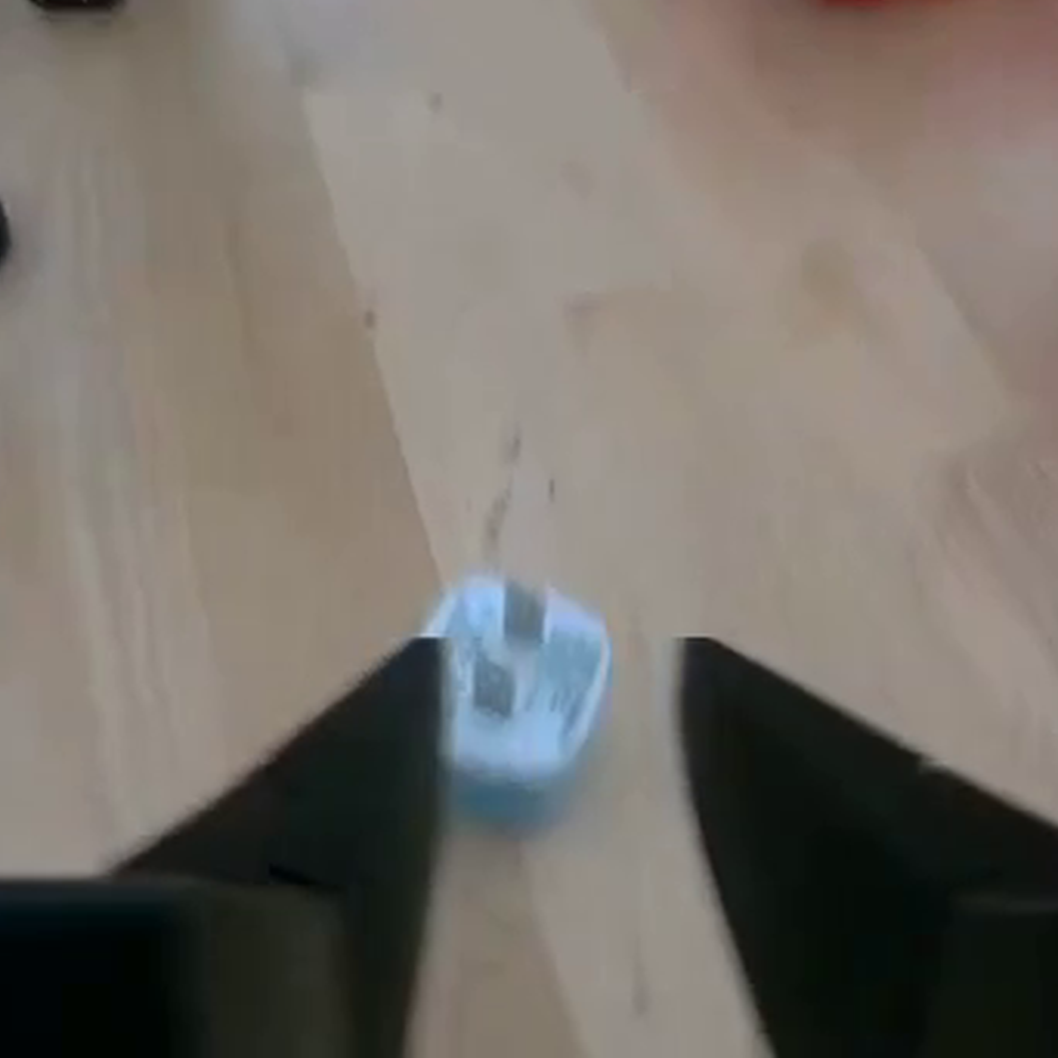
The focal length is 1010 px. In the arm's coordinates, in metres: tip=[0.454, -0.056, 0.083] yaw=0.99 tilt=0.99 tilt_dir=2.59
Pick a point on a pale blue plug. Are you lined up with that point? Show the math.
Pale blue plug: pixel (518, 697)
Going straight down, the gripper lands at: (552, 879)
Gap right in the picture ≈ -0.005 m
Gap up in the picture ≈ 0.023 m
Picture right, in the arm's axes = (cos(yaw), sin(yaw)) = (cos(0.99), sin(0.99)) = (0.549, 0.836)
Picture up, in the arm's axes = (-sin(yaw), cos(yaw)) = (-0.836, 0.549)
Move = gap right × picture right + gap up × picture up = -0.005 × (0.549, 0.836) + 0.023 × (-0.836, 0.549) = (-0.022, 0.008) m
Target = tip + move = (0.454, -0.056) + (-0.022, 0.008) = (0.432, -0.048) m
Length of the move = √((-0.022)² + 0.008²) = 0.023 m
Lined up (within 0.02 m)? 0.023 ≥ 0.02, so no
